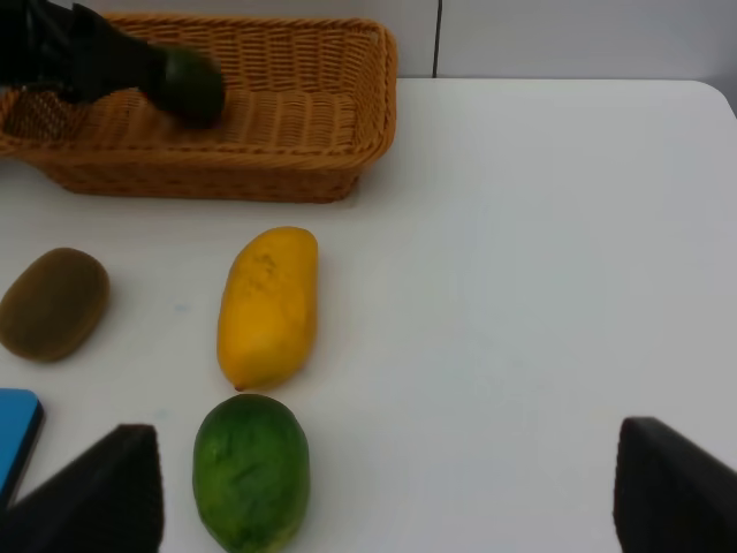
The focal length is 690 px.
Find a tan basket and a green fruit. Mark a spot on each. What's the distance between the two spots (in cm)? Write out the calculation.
Tan basket: at (311, 106), depth: about 60.4 cm
Green fruit: at (251, 457), depth: about 32.7 cm
Gap across the image: about 23.5 cm
Depth gap = 60.4 - 32.7 = 27.7 cm
Straight-line distance = sqrt(gap across the image^2 + depth gap^2) = sqrt(23.5^2 + 27.7^2) = 36.3 cm
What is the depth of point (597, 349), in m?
0.45
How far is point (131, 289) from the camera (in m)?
0.48
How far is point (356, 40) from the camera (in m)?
0.57
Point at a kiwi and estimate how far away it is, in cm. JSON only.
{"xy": [52, 308], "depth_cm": 42.7}
